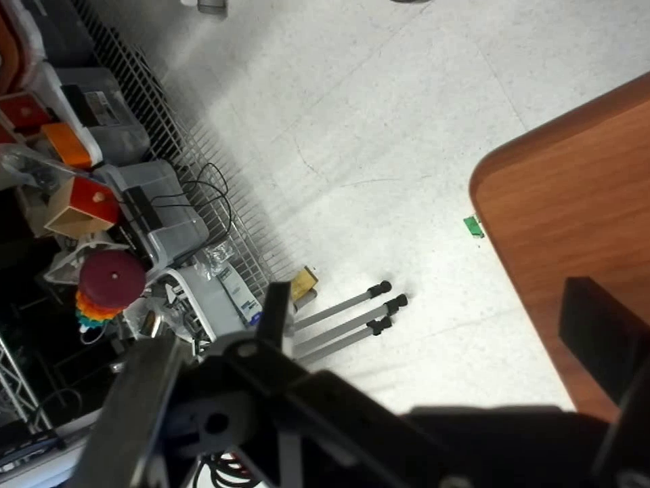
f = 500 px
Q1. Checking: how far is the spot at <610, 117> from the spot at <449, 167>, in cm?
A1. Approx. 83.4cm

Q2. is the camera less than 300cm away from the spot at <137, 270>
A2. Yes

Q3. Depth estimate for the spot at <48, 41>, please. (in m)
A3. Approx. 1.343m

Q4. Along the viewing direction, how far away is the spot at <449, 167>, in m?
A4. Approx. 0.993m

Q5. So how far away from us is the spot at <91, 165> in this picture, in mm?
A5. Approx. 1240mm

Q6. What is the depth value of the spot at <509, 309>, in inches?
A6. Approx. 40.0in

